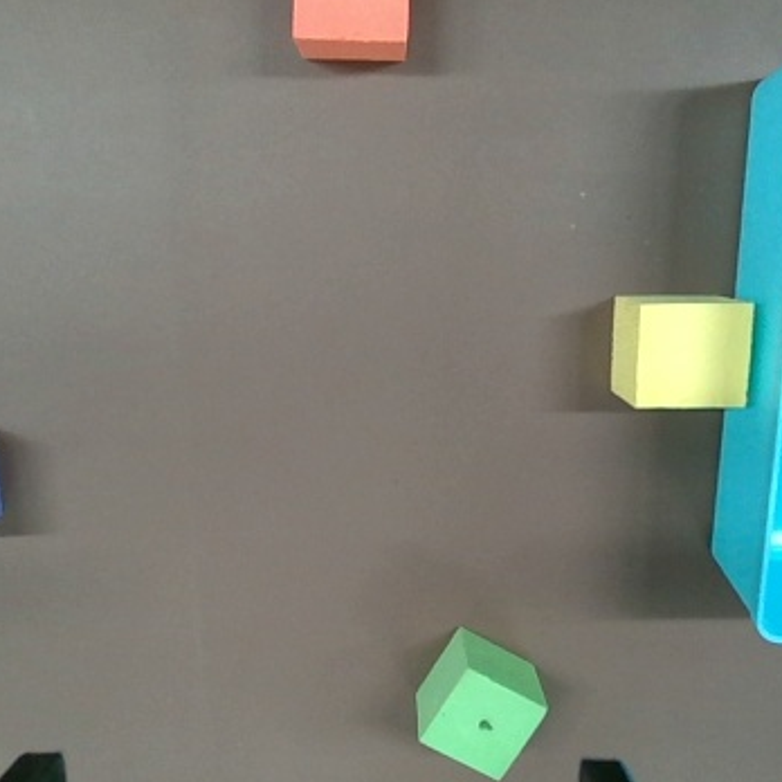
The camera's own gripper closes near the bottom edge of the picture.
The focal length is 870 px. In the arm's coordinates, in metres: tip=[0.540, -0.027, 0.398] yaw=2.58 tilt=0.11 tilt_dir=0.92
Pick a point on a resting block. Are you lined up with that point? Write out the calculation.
Resting block: pixel (479, 699)
Spot straight below the gripper: (370, 411)
Error right in the picture ~ 0.067 m
Error up in the picture ~ -0.174 m
Picture right, in the arm's axes = (cos(yaw), sin(yaw)) = (cos(2.58), sin(2.58)) = (-0.846, 0.533)
Picture up, in the arm's axes = (-sin(yaw), cos(yaw)) = (-0.533, -0.846)
Move = error right * picture right + error up * picture up = 0.067 * (-0.846, 0.533) + (-0.174) * (-0.533, -0.846) = (0.036, 0.183) m
Target = tip + move = (0.540, -0.027) + (0.036, 0.183) = (0.576, 0.156) m
Length of the move = sqrt(0.036**2 + 0.183**2) = 0.187 m
Lined up (within 0.02 m)? 0.187 >= 0.02, so no
